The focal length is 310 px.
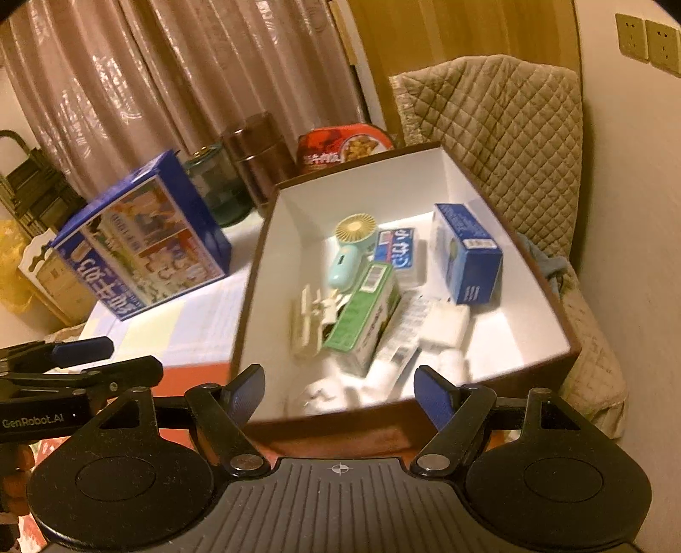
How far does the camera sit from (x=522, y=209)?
0.618 meters

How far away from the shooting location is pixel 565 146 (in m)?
0.498

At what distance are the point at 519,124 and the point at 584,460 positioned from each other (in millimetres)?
665

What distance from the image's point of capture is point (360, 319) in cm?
30.5

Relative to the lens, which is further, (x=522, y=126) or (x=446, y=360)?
(x=522, y=126)

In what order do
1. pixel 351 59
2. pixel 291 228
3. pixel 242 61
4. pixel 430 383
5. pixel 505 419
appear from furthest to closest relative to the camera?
pixel 242 61
pixel 351 59
pixel 291 228
pixel 430 383
pixel 505 419

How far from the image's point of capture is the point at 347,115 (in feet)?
4.360

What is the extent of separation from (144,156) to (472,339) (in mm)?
1780

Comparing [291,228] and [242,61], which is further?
[242,61]

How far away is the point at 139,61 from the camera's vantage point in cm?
96.6

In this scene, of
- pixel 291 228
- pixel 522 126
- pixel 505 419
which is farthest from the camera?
pixel 522 126

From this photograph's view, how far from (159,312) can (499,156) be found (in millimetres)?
729

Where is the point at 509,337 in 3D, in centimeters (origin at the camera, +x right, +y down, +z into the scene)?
(17.6, 4.4, 29.6)

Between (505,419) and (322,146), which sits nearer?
(505,419)

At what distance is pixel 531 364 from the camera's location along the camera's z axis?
159 mm

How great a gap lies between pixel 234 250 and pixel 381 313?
0.357 meters

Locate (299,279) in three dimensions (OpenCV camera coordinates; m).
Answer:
(-0.055, -0.020, 0.438)

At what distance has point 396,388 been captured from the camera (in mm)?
300

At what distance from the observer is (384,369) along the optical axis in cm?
29.8

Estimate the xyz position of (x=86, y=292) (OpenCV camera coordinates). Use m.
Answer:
(-1.110, -0.008, 1.076)

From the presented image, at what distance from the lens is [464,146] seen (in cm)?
53.8

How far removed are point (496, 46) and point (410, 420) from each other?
682 millimetres

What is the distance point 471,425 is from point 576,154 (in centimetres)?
73.4
